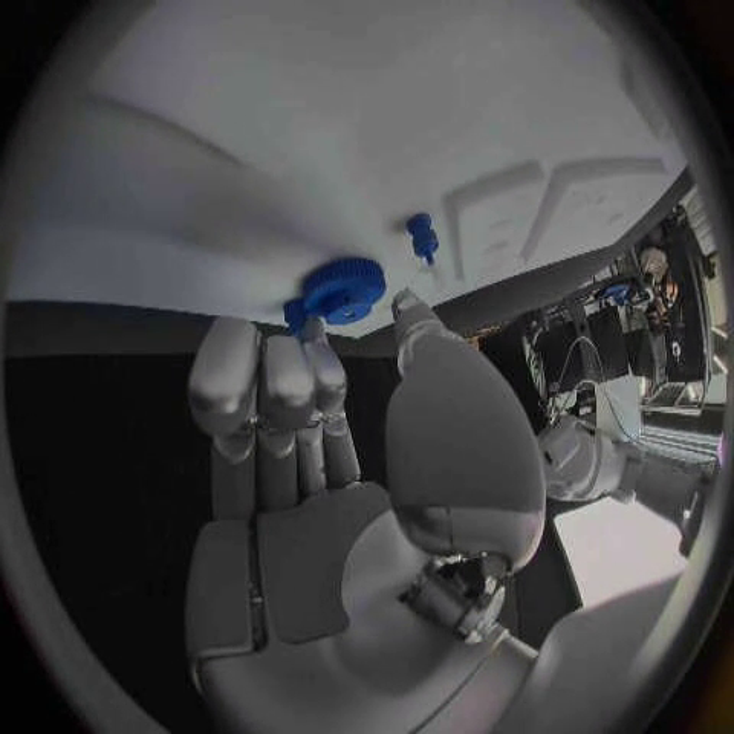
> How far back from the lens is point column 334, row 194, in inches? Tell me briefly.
The estimated depth of point column 334, row 194 from the camera is 2.9 in.
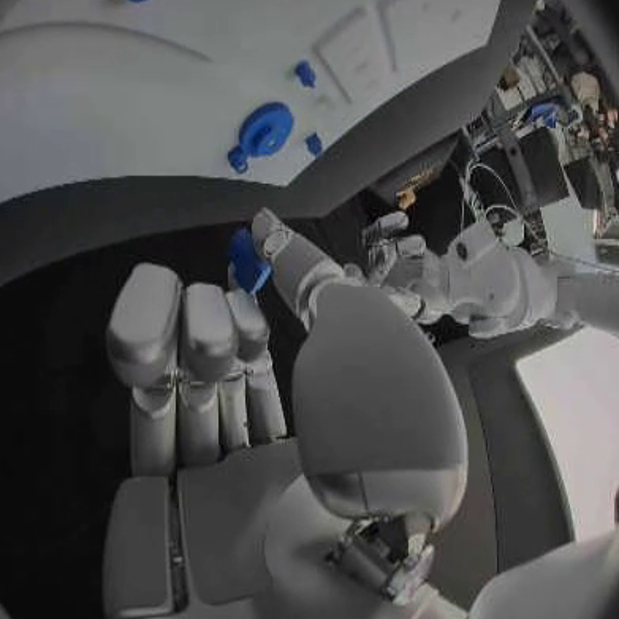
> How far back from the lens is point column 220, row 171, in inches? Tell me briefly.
The estimated depth of point column 220, row 171 from the camera is 8.8 in.
